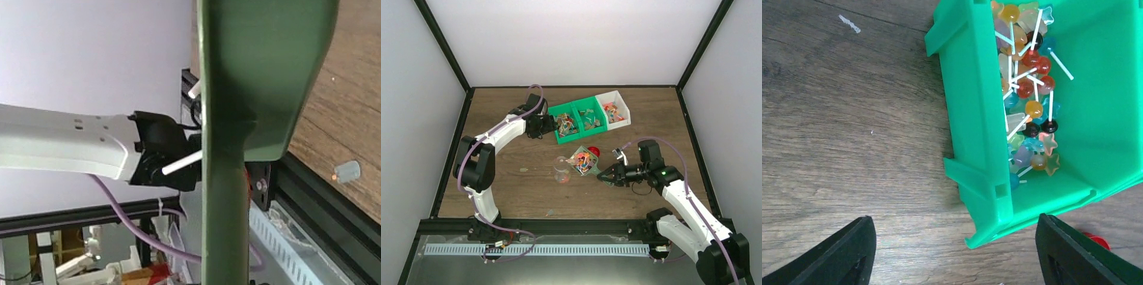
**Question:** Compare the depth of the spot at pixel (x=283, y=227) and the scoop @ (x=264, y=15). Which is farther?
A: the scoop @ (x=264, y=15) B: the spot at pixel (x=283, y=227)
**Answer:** B: the spot at pixel (x=283, y=227)

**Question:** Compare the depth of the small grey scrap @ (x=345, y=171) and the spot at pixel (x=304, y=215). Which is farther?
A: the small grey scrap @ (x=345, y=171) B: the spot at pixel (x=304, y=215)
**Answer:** B: the spot at pixel (x=304, y=215)

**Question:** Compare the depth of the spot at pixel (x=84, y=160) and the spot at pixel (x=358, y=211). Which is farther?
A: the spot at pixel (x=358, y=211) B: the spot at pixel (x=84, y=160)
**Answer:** B: the spot at pixel (x=84, y=160)

